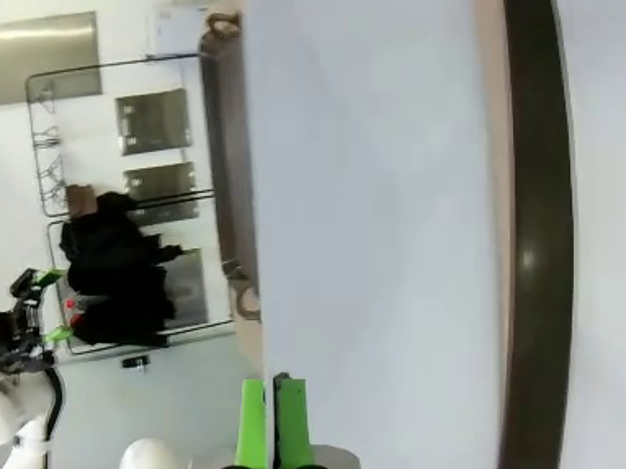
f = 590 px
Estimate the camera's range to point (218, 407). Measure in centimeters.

Depth: 482.0cm.

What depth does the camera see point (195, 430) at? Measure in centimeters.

Roughly 478.2cm from the viewpoint.

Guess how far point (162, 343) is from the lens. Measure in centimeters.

Estimated at 448.8cm.

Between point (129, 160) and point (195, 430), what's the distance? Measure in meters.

About 2.322m, straight-line.

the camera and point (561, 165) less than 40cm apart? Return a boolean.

true

